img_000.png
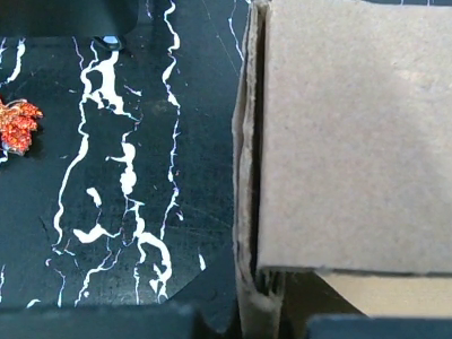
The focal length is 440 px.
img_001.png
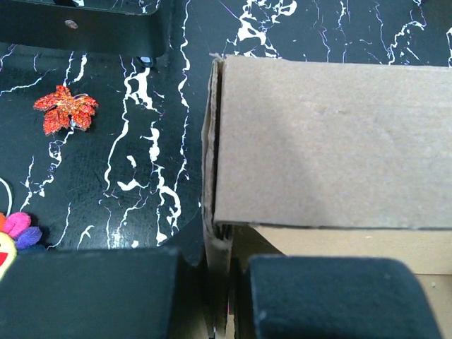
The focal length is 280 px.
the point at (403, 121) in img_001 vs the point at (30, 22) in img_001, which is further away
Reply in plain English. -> The more distant is the point at (30, 22) in img_001.
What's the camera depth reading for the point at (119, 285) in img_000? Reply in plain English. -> That's 231mm.
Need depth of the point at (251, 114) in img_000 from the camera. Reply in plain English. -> About 71mm.
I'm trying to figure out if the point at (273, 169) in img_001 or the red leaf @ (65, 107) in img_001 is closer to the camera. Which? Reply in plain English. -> The point at (273, 169) in img_001 is closer.
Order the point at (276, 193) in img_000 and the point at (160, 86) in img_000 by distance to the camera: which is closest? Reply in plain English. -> The point at (276, 193) in img_000 is in front.
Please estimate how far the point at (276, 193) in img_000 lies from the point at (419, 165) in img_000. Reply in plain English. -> Straight line: 21mm.
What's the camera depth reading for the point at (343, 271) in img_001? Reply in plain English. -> Somewhere near 32mm.
